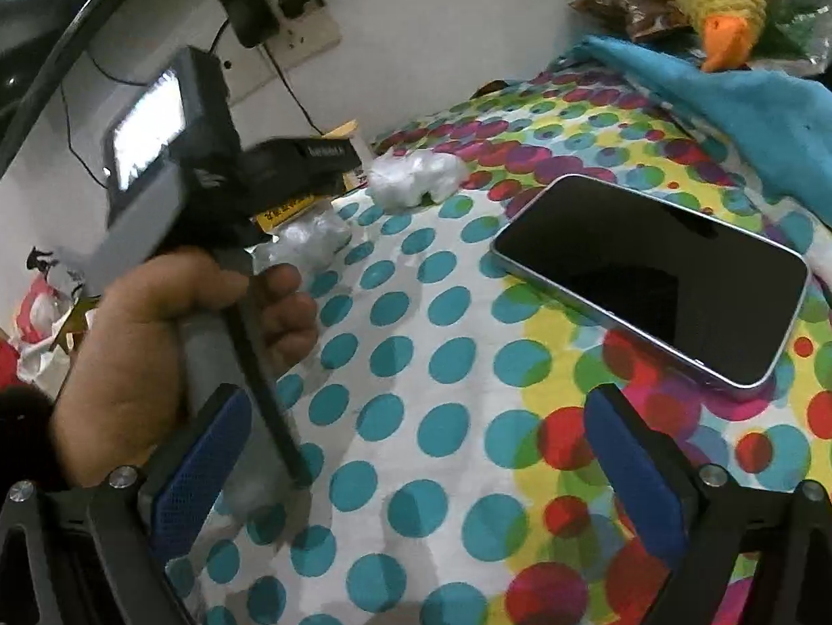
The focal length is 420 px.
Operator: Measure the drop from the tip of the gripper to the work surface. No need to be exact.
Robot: The drop is 4cm.
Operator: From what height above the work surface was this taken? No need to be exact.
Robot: The camera is at 15cm.
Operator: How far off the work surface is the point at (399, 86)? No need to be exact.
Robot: Its height is 4cm.
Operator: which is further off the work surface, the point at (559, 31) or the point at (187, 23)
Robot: The point at (187, 23) is higher.
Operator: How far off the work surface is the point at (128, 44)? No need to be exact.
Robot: Its height is 27cm.
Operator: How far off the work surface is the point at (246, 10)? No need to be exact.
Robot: Its height is 20cm.
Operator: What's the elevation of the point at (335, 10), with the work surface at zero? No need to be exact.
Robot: It's 15cm up.
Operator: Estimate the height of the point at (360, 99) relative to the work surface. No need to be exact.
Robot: Its height is 5cm.
